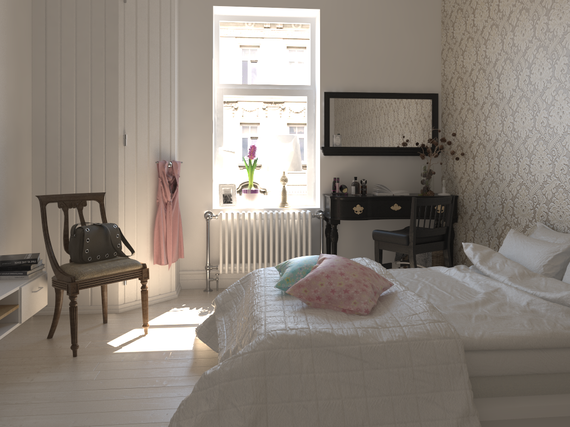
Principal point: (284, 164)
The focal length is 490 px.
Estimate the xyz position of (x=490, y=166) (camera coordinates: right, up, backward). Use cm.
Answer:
(152, -2, -363)

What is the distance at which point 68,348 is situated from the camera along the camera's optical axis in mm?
2891

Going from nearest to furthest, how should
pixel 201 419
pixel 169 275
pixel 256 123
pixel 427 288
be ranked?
pixel 201 419
pixel 427 288
pixel 169 275
pixel 256 123

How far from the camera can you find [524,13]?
321 cm

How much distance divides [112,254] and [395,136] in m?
2.62

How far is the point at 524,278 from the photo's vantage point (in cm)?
234

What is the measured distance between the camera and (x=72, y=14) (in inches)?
140

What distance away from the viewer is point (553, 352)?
1.75m

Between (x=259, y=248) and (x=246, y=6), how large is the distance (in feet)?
6.96

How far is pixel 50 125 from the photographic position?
3549 mm

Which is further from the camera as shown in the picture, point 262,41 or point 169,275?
point 262,41

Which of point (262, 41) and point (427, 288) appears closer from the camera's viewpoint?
point (427, 288)

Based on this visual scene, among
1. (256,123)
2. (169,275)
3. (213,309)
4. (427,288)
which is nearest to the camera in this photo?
(427,288)

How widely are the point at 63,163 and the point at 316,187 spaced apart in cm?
218

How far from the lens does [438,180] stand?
4.51 meters

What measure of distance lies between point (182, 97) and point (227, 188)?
892 mm

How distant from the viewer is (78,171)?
3569mm

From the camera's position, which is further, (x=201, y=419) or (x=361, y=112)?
(x=361, y=112)

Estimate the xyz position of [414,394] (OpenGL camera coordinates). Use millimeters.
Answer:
(421, -747, -1591)

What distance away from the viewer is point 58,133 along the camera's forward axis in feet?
11.7

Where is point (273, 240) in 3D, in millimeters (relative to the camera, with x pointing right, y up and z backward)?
(-101, -678, -4356)

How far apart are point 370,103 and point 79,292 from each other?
2.84 m

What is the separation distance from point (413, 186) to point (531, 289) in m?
2.35
